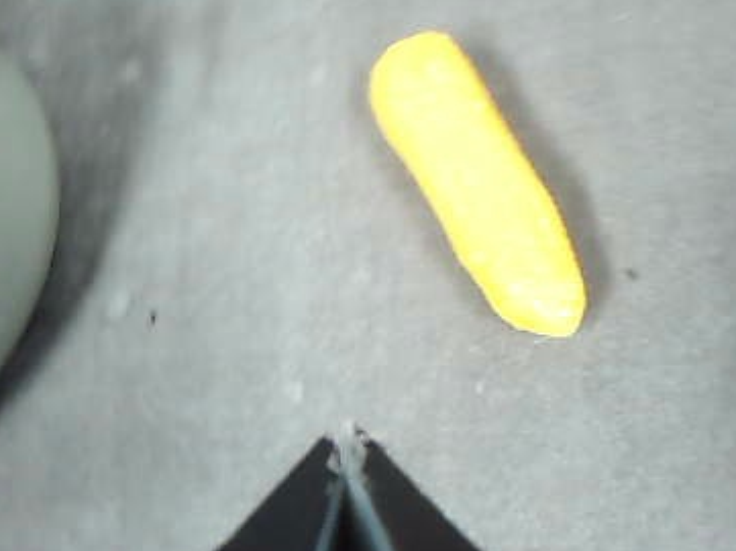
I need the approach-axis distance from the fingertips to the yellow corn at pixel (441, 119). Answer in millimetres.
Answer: 220mm
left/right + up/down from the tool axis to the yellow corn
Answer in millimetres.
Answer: 32mm to the right, then 6mm up
